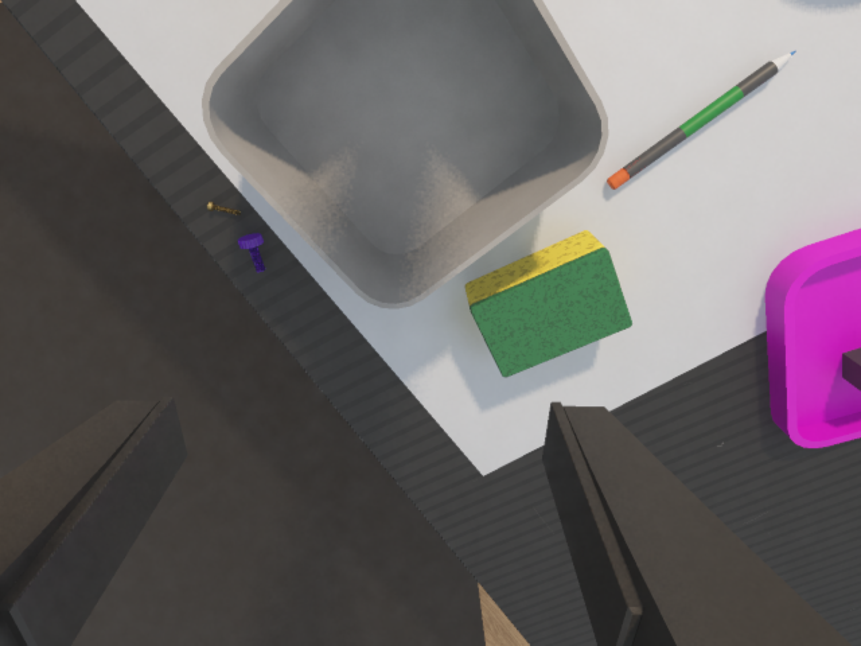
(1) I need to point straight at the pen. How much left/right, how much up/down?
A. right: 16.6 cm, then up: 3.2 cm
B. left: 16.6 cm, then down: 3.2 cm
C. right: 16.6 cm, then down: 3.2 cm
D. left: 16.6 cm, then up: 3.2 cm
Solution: A
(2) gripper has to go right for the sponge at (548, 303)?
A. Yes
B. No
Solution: A
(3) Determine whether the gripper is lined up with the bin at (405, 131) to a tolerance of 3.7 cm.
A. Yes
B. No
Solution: A
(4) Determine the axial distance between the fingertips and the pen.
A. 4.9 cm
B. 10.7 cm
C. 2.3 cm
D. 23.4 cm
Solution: D
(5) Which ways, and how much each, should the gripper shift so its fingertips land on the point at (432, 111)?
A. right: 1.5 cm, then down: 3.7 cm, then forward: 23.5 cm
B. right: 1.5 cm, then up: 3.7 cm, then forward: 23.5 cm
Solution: B
